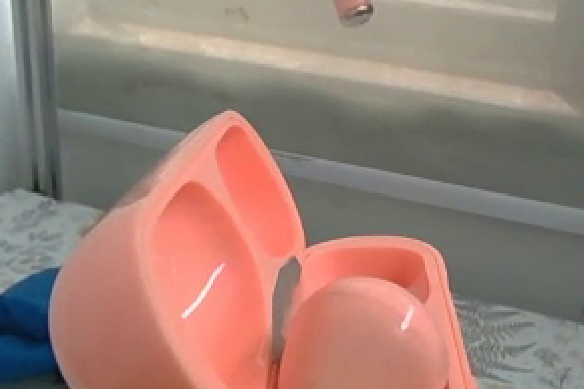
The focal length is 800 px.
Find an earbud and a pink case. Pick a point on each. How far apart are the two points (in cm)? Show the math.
Earbud: at (363, 361), depth ≈ 6.6 cm
Pink case: at (162, 293), depth ≈ 6.1 cm
Offset in the image plane ≈ 1.7 cm
Depth offset = 6.6 - 6.1 = 0.5 cm
Distance = √(offset in the image plane² + depth offset²) = √(1.7² + 0.5²) = 1.8 cm
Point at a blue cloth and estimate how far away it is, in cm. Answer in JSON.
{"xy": [1, 343], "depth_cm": 56.9}
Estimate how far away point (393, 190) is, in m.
0.880
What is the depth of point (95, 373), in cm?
6.4
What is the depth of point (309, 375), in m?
0.068
